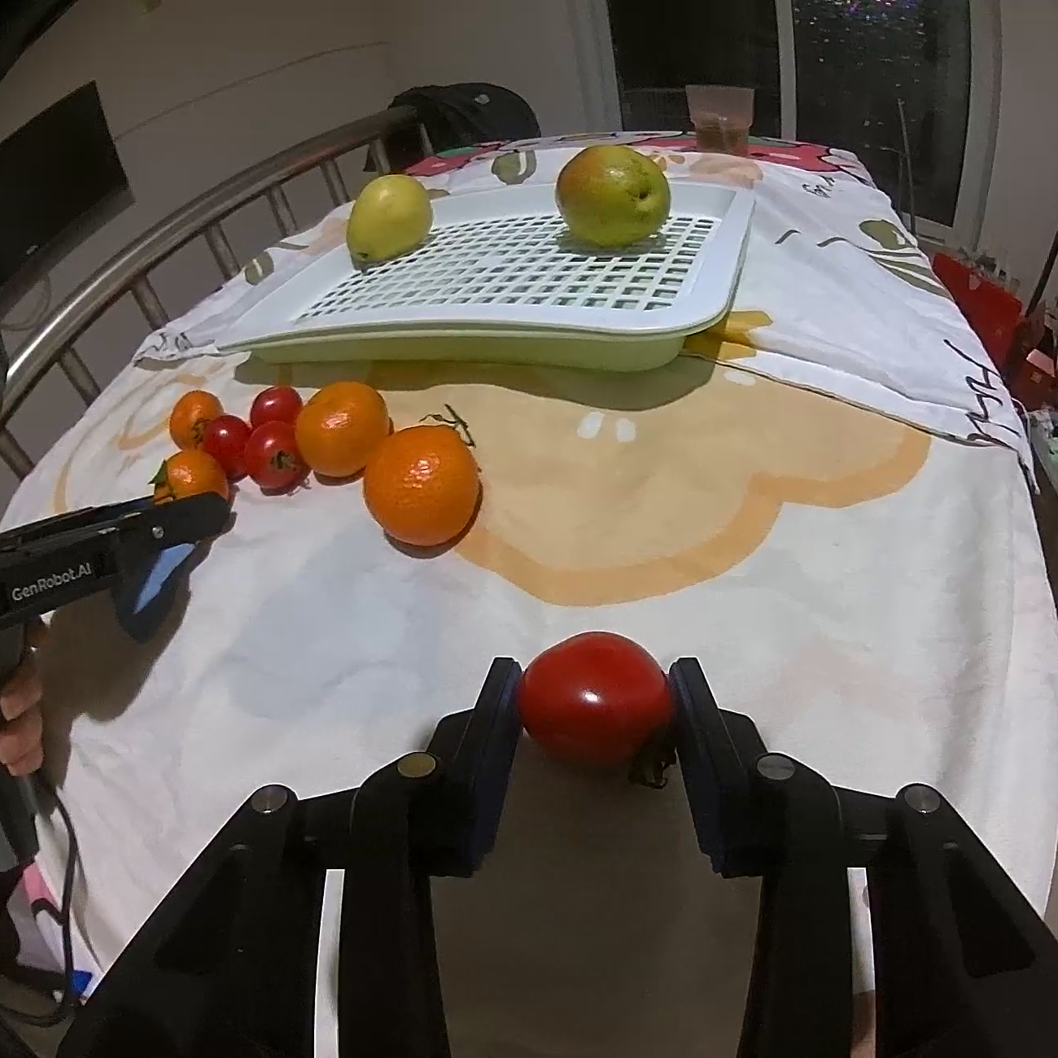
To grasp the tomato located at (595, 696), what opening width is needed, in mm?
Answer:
31
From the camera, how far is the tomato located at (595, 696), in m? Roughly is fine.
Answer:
0.10
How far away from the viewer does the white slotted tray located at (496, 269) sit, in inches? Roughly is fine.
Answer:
11
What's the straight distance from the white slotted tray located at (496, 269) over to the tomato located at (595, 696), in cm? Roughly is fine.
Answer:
27
